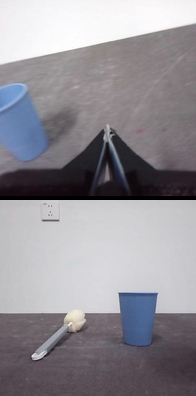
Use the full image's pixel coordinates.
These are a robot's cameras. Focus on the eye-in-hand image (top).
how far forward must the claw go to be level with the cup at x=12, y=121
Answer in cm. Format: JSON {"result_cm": 10.6}
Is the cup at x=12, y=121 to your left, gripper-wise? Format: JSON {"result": true}
